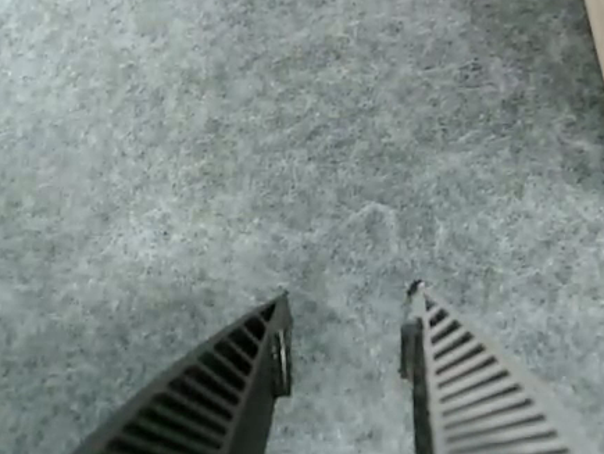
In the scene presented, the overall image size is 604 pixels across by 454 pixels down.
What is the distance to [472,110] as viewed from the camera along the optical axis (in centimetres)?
17.6

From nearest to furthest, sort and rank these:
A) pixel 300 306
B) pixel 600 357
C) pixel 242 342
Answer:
pixel 242 342
pixel 600 357
pixel 300 306

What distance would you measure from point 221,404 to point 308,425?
6.4cm

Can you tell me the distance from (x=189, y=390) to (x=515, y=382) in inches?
2.08

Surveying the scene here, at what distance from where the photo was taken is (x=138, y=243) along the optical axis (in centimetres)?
18.8

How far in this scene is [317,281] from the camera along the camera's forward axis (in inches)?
6.78

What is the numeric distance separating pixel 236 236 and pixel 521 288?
0.079 m

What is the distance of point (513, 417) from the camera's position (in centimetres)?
8.7

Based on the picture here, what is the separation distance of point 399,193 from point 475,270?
1.17 inches

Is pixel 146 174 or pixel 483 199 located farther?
pixel 146 174

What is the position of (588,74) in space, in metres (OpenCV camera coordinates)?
(0.079, -0.042, 0.172)

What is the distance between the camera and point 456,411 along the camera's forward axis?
89 millimetres

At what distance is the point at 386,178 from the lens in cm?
17.6

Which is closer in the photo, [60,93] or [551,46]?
[551,46]

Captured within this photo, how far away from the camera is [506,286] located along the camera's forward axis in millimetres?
161

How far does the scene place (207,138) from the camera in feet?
0.633

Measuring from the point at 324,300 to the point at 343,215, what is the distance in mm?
24

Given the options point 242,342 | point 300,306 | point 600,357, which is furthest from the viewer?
point 300,306

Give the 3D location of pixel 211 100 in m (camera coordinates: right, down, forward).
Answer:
(-0.028, -0.039, 0.196)

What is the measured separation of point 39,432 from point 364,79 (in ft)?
0.448

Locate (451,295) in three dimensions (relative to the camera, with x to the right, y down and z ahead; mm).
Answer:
(39, 18, 163)

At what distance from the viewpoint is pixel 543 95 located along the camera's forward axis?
0.567 ft
